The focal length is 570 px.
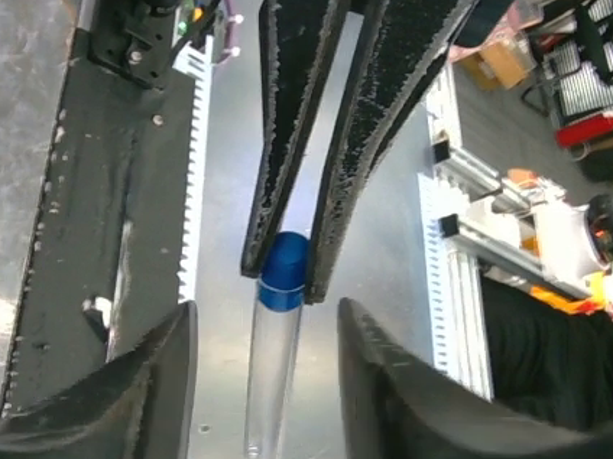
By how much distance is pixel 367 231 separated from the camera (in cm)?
64.4

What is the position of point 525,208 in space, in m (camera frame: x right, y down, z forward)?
(0.356, -0.034, 0.944)

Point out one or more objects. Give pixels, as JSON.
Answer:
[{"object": "small clear tube", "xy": [272, 373]}]

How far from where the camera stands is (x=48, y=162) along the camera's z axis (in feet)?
1.28

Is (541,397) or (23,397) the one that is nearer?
(23,397)

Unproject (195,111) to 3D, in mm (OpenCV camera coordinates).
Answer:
(-98, -105, 500)

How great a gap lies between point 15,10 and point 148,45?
0.10 meters

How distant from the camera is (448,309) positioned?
71.5 cm

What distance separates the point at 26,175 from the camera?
1.223 feet

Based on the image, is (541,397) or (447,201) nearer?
(447,201)

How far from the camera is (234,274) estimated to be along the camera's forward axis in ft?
1.58

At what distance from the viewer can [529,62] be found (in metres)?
3.00

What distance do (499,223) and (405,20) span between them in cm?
83.3

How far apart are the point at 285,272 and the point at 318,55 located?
0.05 meters

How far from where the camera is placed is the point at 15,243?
35.4cm

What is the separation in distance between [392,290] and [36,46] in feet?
1.41

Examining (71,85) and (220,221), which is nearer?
(71,85)

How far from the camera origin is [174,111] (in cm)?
48.1
